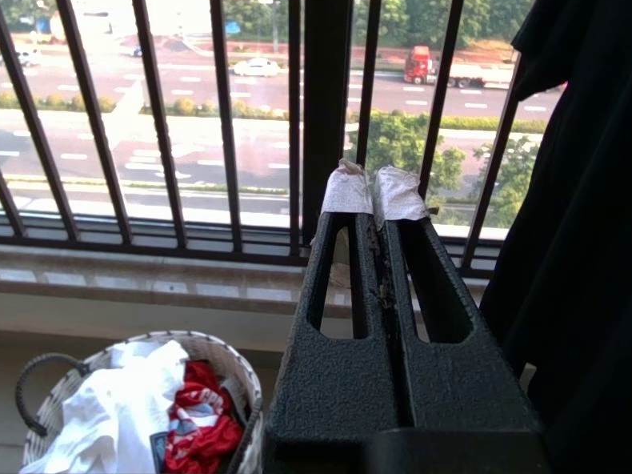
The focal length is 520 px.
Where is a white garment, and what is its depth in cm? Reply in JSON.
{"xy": [116, 410], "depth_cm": 53.3}
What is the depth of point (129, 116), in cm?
105.2
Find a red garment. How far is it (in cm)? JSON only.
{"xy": [205, 436], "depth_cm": 57.6}
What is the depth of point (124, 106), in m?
1.03
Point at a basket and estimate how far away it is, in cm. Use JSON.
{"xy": [205, 348], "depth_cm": 69.4}
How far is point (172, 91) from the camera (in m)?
1.01
